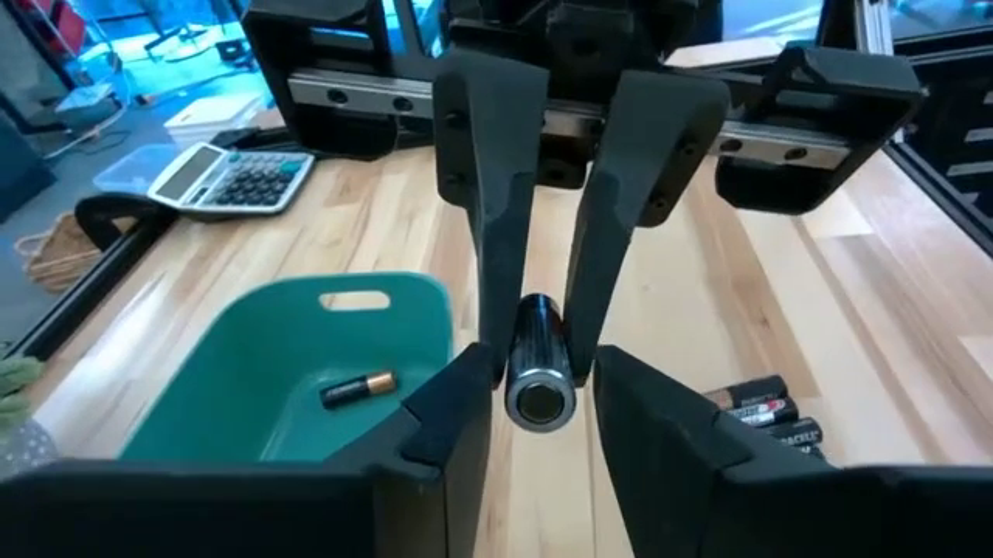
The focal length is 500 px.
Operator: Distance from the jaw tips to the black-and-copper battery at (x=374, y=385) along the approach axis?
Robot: 186 mm
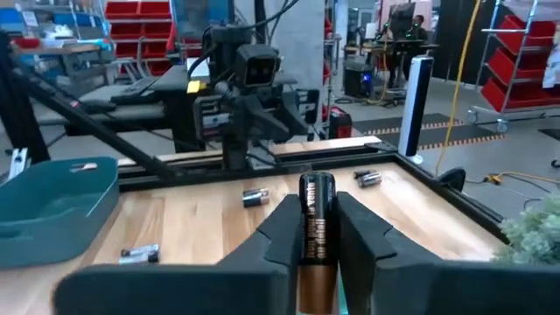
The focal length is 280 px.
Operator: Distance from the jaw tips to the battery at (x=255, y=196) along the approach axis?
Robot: 362 mm
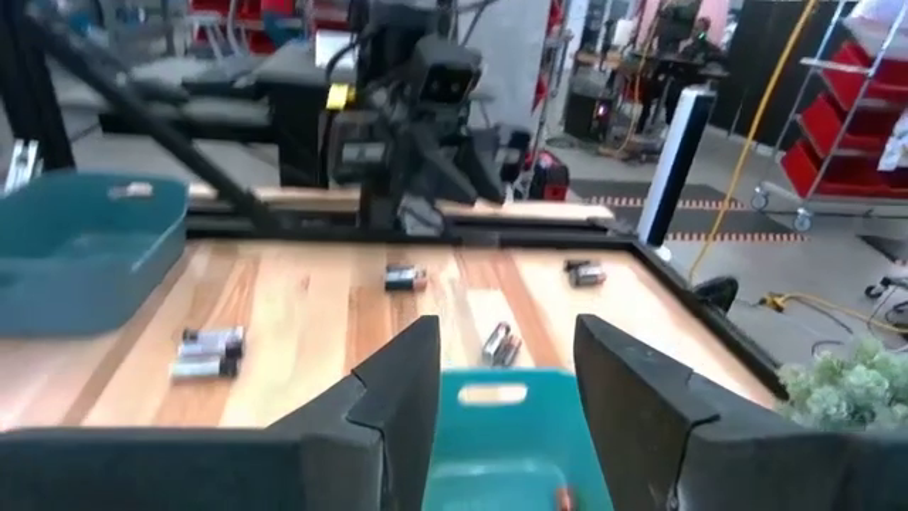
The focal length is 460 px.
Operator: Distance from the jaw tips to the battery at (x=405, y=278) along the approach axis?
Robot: 381 mm
